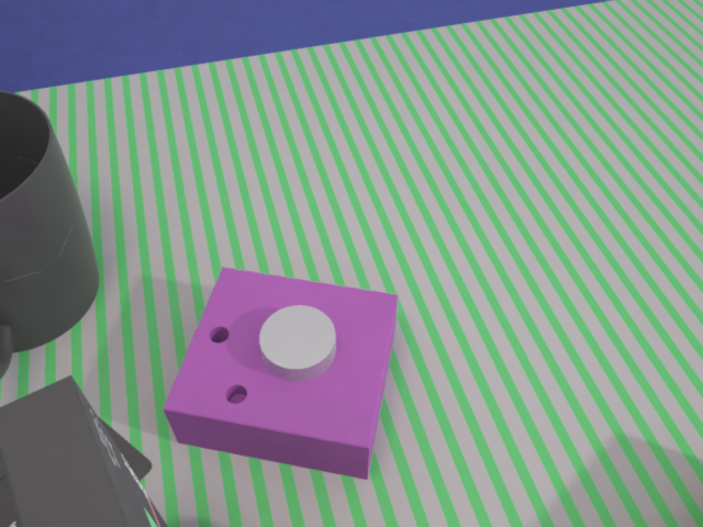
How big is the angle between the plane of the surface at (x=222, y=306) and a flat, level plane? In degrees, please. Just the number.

0

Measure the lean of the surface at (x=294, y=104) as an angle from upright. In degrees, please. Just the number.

90

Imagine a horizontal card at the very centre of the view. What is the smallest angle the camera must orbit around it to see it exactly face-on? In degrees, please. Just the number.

40

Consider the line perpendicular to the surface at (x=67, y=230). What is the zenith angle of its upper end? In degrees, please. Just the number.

87

